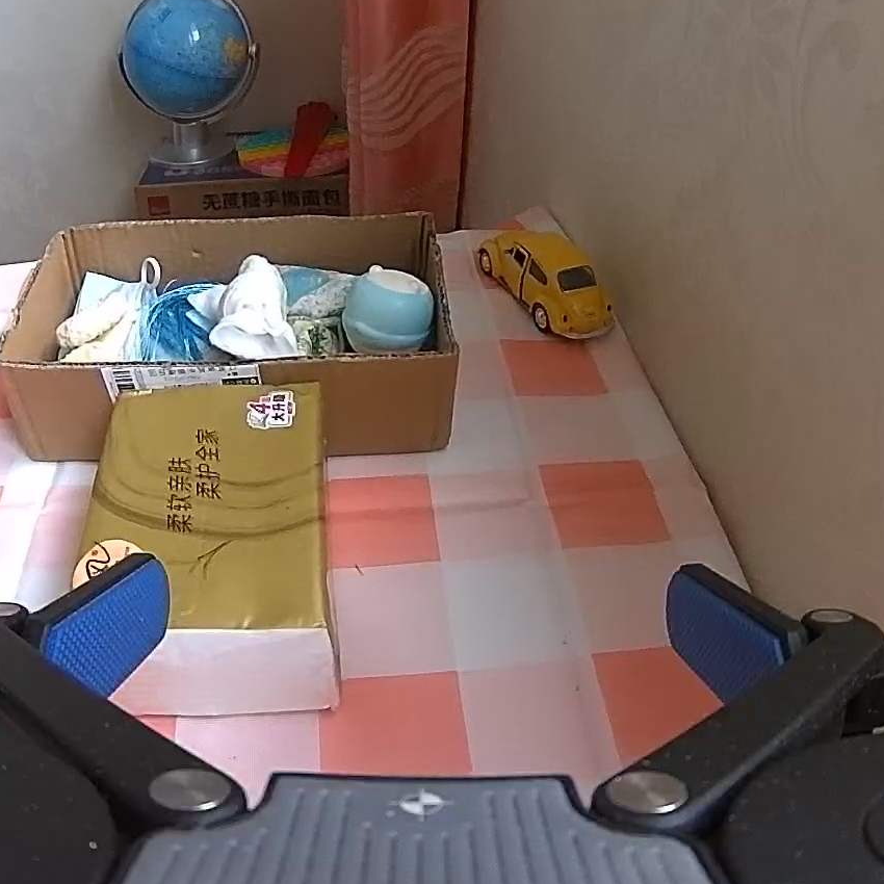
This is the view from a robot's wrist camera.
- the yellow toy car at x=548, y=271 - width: 5.1 centimetres
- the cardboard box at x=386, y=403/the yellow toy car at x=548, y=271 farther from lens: the yellow toy car
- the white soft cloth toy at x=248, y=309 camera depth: 36.9 centimetres
